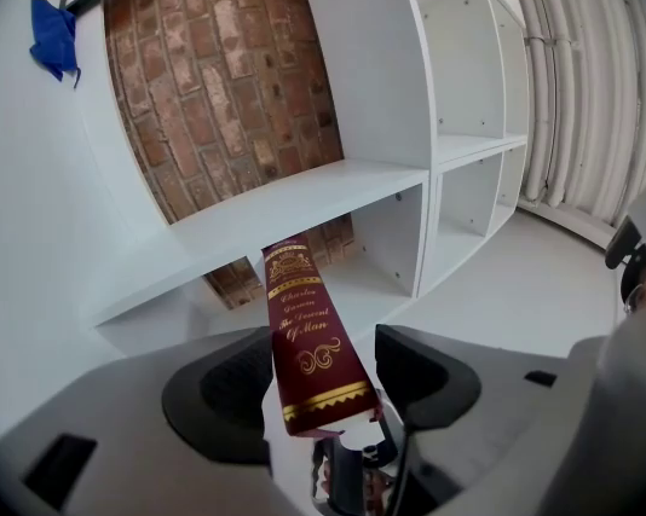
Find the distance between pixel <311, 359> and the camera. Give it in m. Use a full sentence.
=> Measured from the camera, pixel <311, 359> is 0.091 m away.
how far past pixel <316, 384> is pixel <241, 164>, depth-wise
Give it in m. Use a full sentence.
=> The extra depth of pixel <241, 164> over pixel <316, 384> is 0.288 m.
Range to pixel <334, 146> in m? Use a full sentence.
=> The distance between the lens and pixel <334, 146> is 0.435 m.
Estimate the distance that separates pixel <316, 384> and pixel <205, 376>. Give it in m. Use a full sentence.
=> Measured in 3D, the distance from pixel <316, 384> to pixel <205, 376> is 0.056 m.
